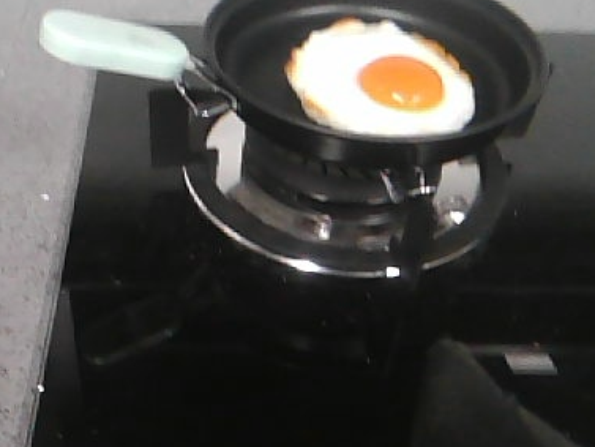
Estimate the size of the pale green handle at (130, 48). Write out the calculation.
True span ≈ 6.5 cm
Edges: (41, 31), (190, 61)
Apparent span = √((190 − 41)² + (61 − 31)²) = 152 px
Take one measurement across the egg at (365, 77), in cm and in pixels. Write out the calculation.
True span ≈ 8.9 cm
Edges: (288, 77), (467, 77)
Apparent span = 467 − 288 = 179 px
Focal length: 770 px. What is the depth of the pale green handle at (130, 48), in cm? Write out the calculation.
Depth = focal length × true span / apparent span = 770 × 6.5 / 152 = 32.9 cm
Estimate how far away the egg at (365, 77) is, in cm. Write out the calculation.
Depth = focal length × true span / apparent span = 770 × 8.9 / 179 = 38.3 cm
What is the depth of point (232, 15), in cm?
40.5
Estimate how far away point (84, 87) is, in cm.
50.6
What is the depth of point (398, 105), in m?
0.362
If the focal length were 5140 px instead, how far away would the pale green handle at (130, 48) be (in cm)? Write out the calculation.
Depth = focal length × true span / apparent span = 5140 × 6.5 / 152 = 219.8 cm
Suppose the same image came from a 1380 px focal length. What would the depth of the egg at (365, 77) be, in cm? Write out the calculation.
Depth = focal length × true span / apparent span = 1380 × 8.9 / 179 = 68.6 cm
